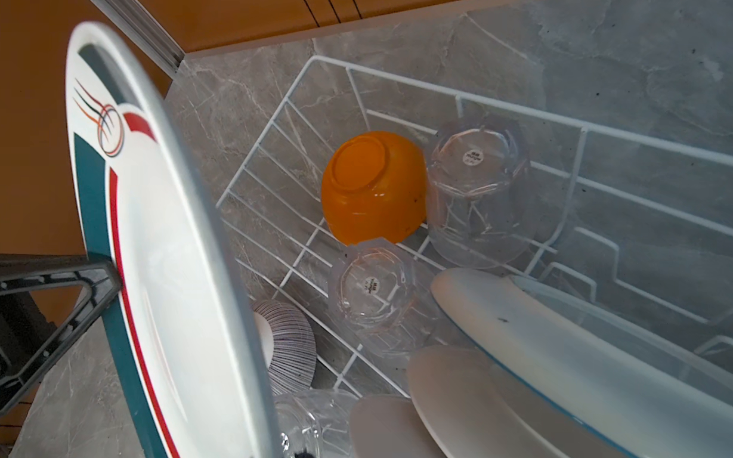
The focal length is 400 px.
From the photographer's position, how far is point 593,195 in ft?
1.246

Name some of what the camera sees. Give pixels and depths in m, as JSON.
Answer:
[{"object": "upturned orange bowl", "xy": [376, 186], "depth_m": 0.366}, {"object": "grey-striped bowl", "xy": [284, 338], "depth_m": 0.357}]

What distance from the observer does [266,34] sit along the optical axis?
0.669 metres

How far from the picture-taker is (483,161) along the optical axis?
0.980ft

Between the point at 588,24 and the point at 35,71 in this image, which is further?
the point at 35,71

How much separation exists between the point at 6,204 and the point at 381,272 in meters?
0.608

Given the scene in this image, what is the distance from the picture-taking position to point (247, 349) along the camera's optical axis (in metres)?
0.063

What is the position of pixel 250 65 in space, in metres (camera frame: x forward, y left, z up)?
(0.632, 0.192, 0.246)

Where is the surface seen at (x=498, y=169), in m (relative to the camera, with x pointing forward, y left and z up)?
(0.293, -0.083, 0.036)

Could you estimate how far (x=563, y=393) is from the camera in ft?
0.526

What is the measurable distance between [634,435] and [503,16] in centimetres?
43.9

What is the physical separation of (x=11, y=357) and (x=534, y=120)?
44.3cm

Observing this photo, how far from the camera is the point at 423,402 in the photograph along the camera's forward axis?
0.717 ft

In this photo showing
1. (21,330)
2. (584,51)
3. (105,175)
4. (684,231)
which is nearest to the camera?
(105,175)

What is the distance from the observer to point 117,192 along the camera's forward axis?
14.8 cm

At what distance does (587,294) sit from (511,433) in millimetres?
180

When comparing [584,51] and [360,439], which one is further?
[584,51]

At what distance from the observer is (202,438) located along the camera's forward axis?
134mm
